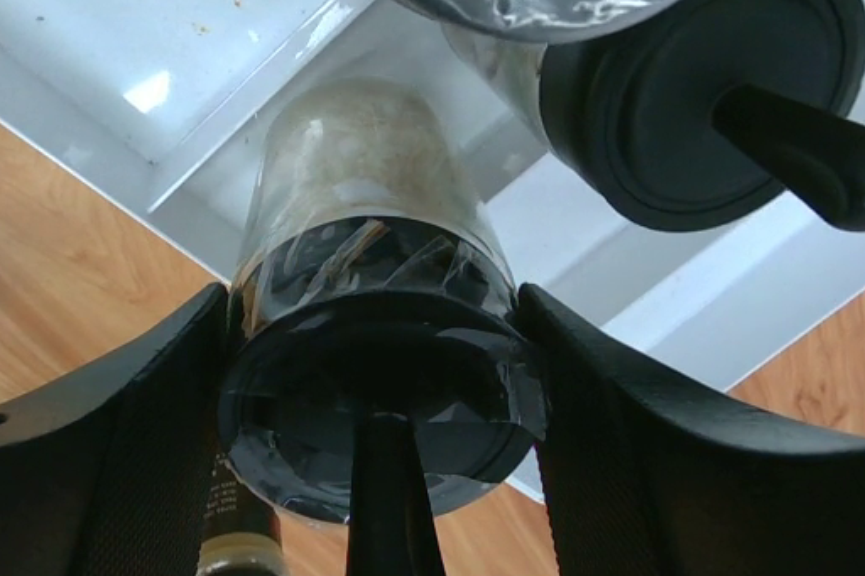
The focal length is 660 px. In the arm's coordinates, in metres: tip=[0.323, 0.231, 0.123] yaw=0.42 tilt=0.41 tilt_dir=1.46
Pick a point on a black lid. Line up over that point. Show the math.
Black lid: pixel (774, 24)
Spot straight below the gripper: (378, 296)
Offset right in the picture: about 0.073 m
Offset up in the picture: about 0.061 m
Picture right, in the arm's axes = (cos(yaw), sin(yaw)) = (cos(0.42), sin(0.42)) = (0.913, 0.408)
Picture up, in the arm's axes = (-sin(yaw), cos(yaw)) = (-0.408, 0.913)
Move = offset right * picture right + offset up * picture up = 0.073 * (0.913, 0.408) + 0.061 * (-0.408, 0.913) = (0.042, 0.085) m
Goal = tip + move = (0.323, 0.231) + (0.042, 0.085) = (0.365, 0.316) m
Length of the move = sqrt(0.042^2 + 0.085^2) = 0.095 m
Already lined up (within 0.02 m)? 0.095 >= 0.02, so no
